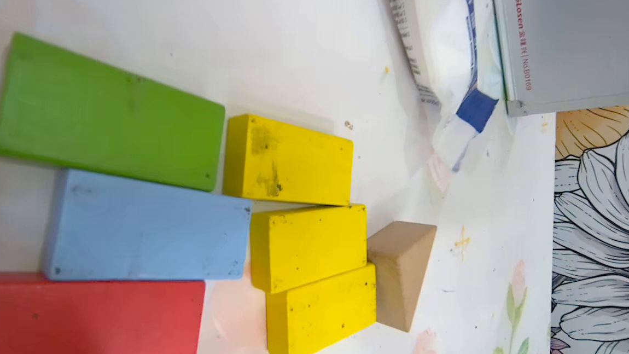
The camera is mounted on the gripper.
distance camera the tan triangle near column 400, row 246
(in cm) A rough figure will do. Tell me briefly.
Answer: The camera sees the tan triangle near column 400, row 246 at a depth of 20 centimetres.
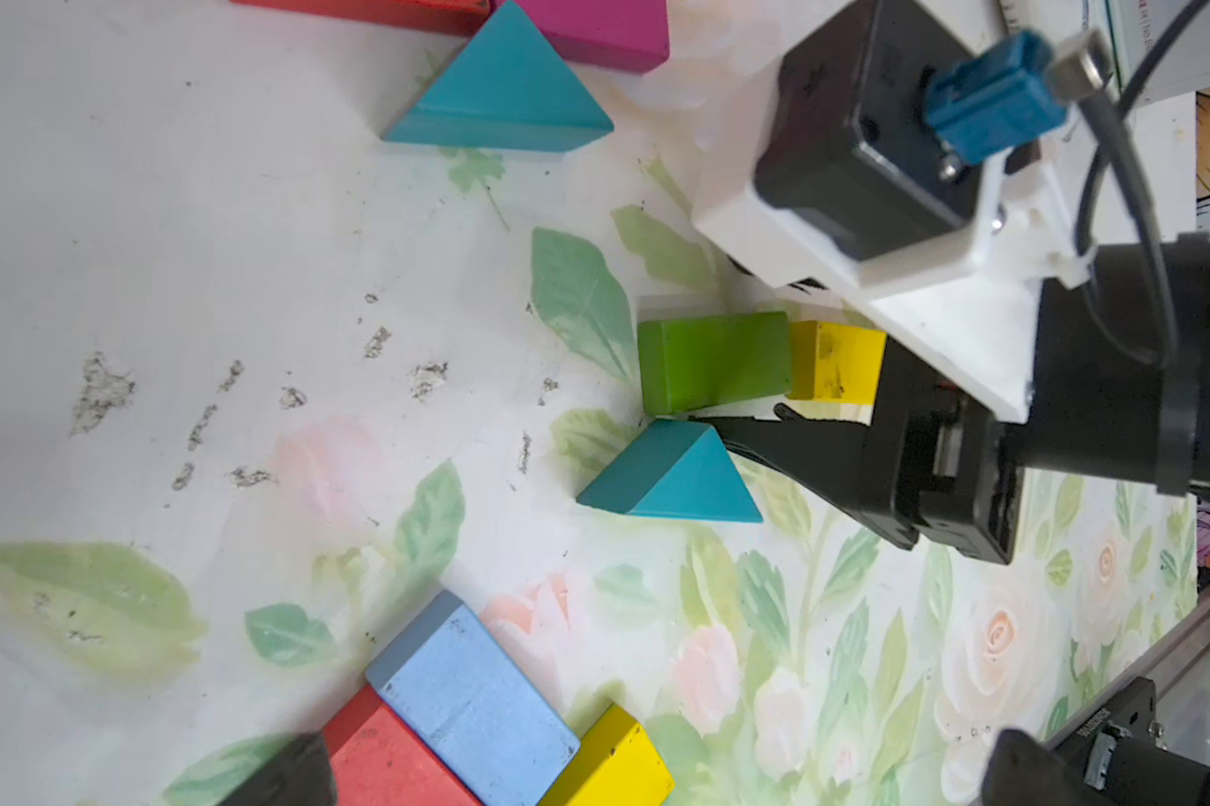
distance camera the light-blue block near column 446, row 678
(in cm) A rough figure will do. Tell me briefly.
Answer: The camera sees the light-blue block near column 446, row 678 at a depth of 18 centimetres.
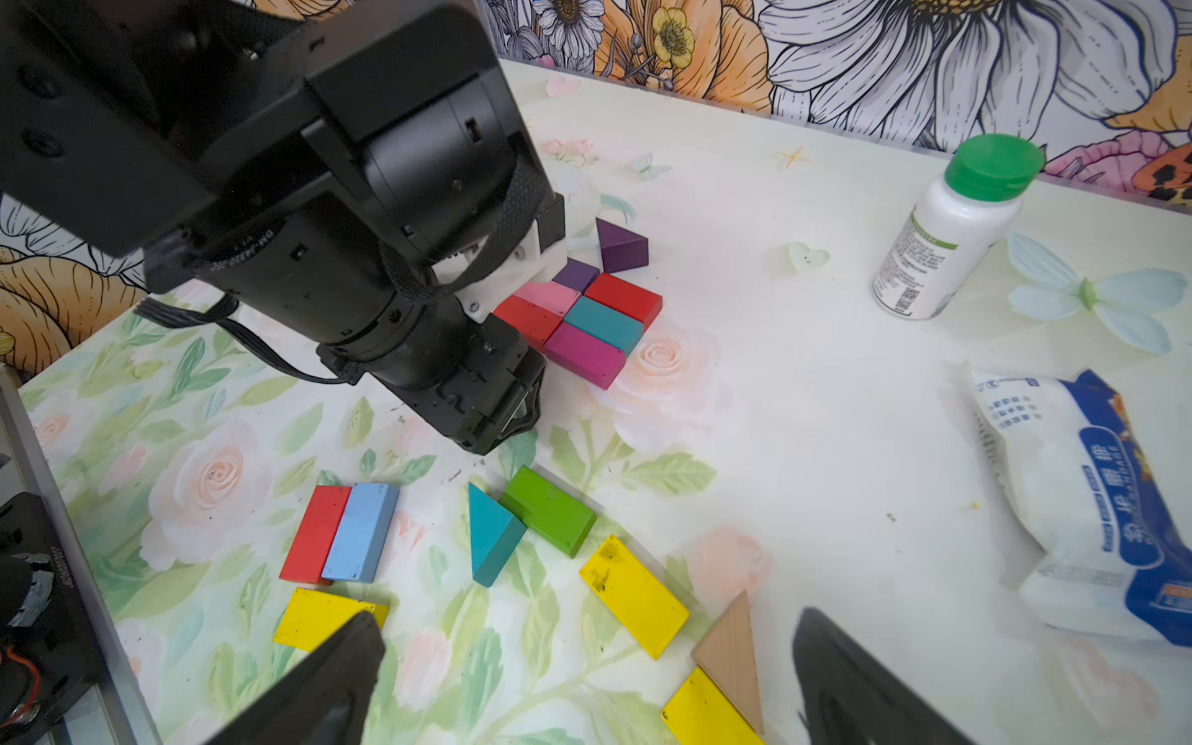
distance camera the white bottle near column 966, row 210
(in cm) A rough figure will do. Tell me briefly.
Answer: The camera sees the white bottle near column 966, row 210 at a depth of 25 centimetres.
